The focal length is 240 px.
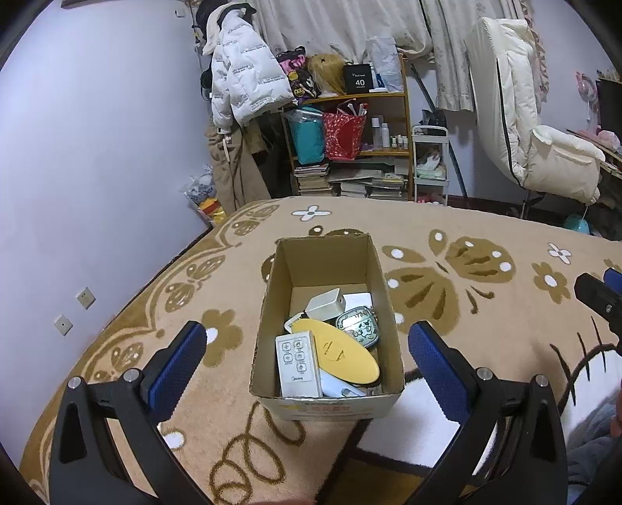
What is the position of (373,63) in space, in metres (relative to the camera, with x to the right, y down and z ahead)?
(0.337, -0.969, 0.905)

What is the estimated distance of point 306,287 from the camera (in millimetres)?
436

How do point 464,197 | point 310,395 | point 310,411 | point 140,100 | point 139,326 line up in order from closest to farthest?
point 310,411 → point 310,395 → point 139,326 → point 140,100 → point 464,197

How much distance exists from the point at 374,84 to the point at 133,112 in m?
1.305

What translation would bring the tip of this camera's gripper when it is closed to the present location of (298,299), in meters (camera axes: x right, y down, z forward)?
(-0.016, 0.045, 0.285)

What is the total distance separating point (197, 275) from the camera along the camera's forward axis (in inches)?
20.94

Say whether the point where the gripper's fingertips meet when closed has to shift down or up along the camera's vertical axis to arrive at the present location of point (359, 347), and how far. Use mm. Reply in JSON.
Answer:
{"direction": "down", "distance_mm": 78}

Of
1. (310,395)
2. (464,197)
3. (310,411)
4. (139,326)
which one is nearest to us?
(310,411)

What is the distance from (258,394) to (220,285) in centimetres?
31.1

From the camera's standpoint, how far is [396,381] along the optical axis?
0.199 meters

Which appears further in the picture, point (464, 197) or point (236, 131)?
point (464, 197)

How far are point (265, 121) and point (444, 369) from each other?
59.71 inches

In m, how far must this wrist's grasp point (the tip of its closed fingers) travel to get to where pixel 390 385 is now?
0.168

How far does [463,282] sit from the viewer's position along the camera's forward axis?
1.240 ft

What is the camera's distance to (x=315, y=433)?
0.232 metres

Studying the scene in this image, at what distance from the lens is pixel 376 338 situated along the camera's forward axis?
0.953 feet

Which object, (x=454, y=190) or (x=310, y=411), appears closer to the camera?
(x=310, y=411)

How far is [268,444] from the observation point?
0.223m

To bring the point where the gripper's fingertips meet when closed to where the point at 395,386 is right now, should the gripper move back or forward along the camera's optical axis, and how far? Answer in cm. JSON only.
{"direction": "forward", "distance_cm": 7.1}

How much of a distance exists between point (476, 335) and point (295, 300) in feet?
1.019

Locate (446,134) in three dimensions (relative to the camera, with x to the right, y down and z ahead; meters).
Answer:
(0.679, -0.585, 0.924)

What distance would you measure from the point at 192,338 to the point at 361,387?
240mm

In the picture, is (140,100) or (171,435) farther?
(140,100)

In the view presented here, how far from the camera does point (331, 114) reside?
103.2cm

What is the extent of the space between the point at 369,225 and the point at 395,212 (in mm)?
106

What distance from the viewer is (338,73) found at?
39.01 inches

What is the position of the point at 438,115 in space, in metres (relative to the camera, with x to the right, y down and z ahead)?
(0.641, -0.677, 0.902)
